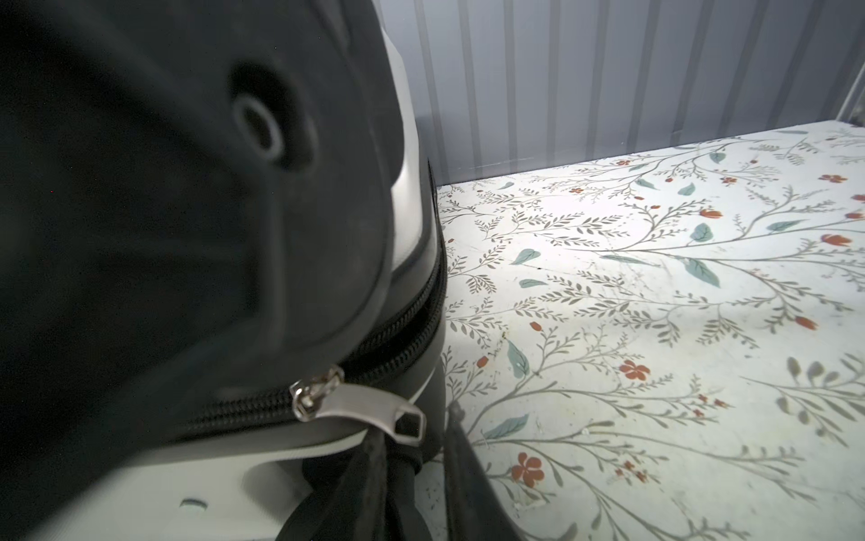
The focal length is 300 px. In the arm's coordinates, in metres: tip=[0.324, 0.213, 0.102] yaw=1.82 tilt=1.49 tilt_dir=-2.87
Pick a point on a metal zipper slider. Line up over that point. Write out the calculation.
Metal zipper slider: pixel (322, 397)
Spot straight below the gripper: (413, 436)
Error right in the image ≈ -0.022 m
Error up in the image ≈ 0.003 m
Image right, in the arm's axes = (cos(yaw), sin(yaw)) = (cos(1.82), sin(1.82)) = (-0.247, 0.969)
Image up, in the arm's axes = (-sin(yaw), cos(yaw)) = (-0.969, -0.247)
Move = error right × image right + error up × image up = -0.022 × (-0.247, 0.969) + 0.003 × (-0.969, -0.247) = (0.003, -0.022) m
Target = tip + move = (0.324, 0.213) + (0.003, -0.022) = (0.327, 0.191) m
Distance to move = √(0.003² + (-0.022)²) = 0.022 m
Lined up before the move (within 0.02 m)? 0.022 ≥ 0.02, so no
